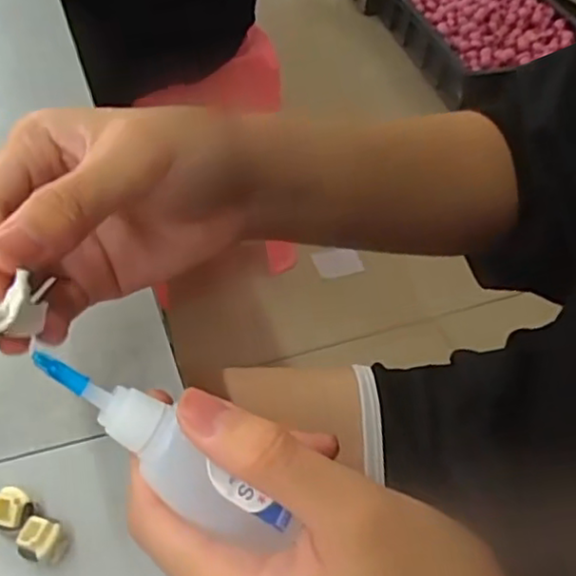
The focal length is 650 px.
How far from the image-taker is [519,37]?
6.004 ft

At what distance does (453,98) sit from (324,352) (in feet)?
4.768

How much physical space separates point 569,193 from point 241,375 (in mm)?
214

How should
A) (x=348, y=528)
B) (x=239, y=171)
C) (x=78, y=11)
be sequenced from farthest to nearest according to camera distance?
(x=78, y=11) → (x=239, y=171) → (x=348, y=528)

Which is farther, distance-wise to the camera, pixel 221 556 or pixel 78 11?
pixel 78 11

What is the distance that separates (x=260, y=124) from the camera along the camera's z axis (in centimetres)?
27.1

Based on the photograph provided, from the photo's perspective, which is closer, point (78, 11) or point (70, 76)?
point (70, 76)

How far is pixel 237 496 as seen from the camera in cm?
18.0

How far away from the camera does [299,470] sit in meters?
0.169

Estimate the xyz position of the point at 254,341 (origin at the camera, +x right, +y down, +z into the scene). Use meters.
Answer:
(-0.024, 0.037, 0.434)

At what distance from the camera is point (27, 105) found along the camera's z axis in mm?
419

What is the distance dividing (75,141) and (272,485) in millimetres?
131

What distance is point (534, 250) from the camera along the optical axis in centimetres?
38.6

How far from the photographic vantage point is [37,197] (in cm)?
18.6

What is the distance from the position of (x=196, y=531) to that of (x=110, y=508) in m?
0.072

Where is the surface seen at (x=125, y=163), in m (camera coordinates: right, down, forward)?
(-0.051, -0.039, 0.200)

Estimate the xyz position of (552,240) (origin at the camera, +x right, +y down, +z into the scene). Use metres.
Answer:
(0.138, -0.024, 0.374)

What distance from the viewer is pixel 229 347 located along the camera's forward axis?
1.412 ft

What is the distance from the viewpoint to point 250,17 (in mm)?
1008

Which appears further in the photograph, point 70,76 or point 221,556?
point 70,76

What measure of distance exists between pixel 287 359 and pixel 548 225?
0.174 meters

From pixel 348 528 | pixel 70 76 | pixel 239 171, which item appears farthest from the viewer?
pixel 70 76

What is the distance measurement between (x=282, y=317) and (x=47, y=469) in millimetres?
220
